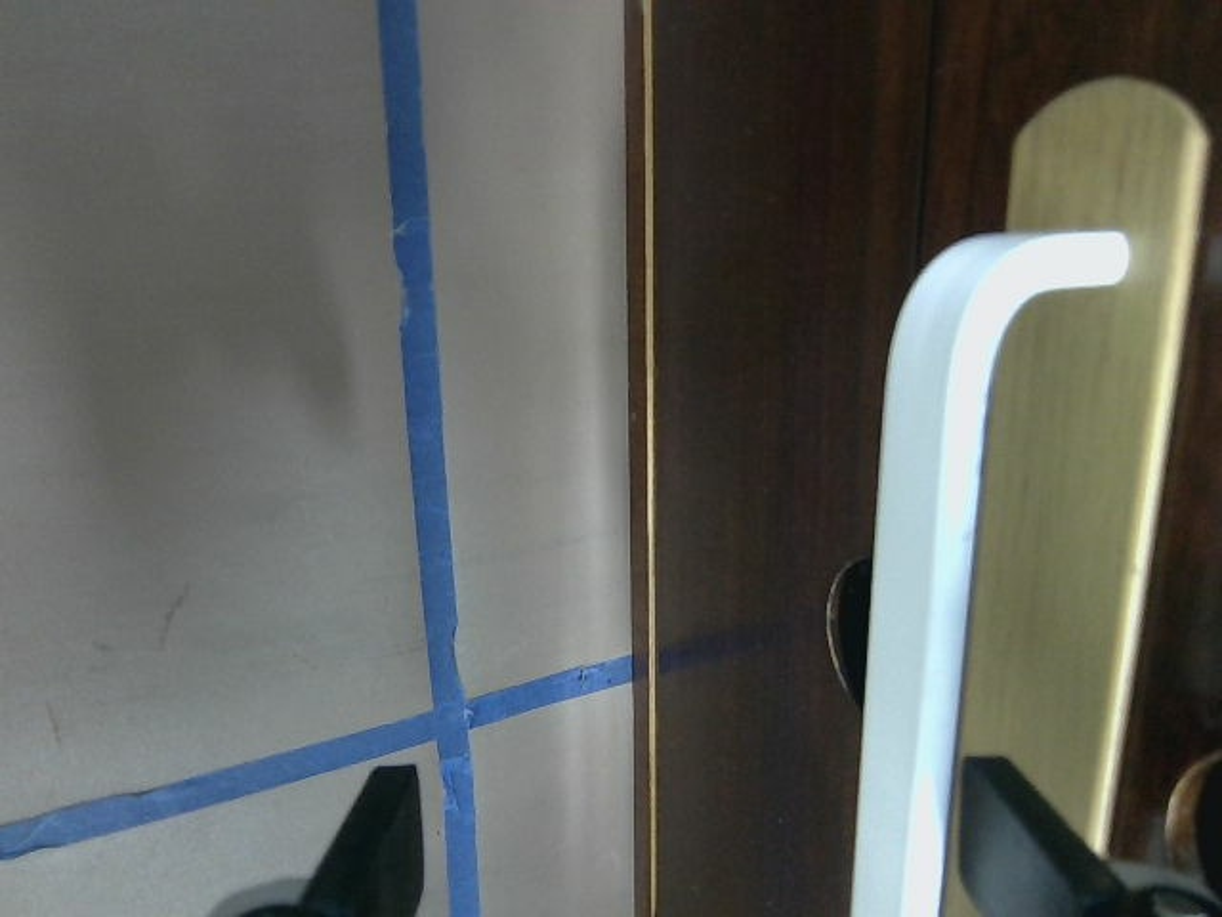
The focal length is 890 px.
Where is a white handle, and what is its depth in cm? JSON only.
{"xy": [965, 297], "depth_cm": 11.6}
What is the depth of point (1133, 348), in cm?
12.2
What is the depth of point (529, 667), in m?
0.283
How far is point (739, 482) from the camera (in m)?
0.226
